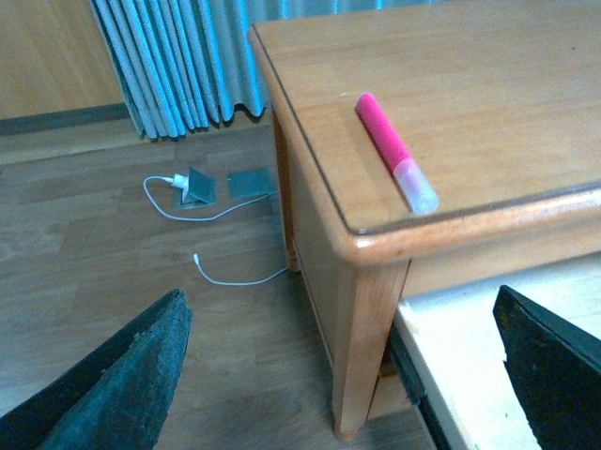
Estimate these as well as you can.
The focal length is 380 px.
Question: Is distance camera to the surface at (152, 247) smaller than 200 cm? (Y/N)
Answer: Y.

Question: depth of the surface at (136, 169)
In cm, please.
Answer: Measured from the camera, the surface at (136, 169) is 111.2 cm away.

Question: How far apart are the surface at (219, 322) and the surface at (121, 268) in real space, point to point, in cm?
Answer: The direct distance between the surface at (219, 322) and the surface at (121, 268) works out to 29.0 cm.

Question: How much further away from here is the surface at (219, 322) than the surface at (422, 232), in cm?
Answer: With the surface at (422, 232) set to zero depth, the surface at (219, 322) sits at 53.8 cm.

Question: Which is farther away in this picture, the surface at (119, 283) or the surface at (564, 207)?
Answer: As for the surface at (119, 283) and the surface at (564, 207), the farther away is the surface at (119, 283).

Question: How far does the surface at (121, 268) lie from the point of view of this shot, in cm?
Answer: The camera's distance to the surface at (121, 268) comes out to 86.5 cm.

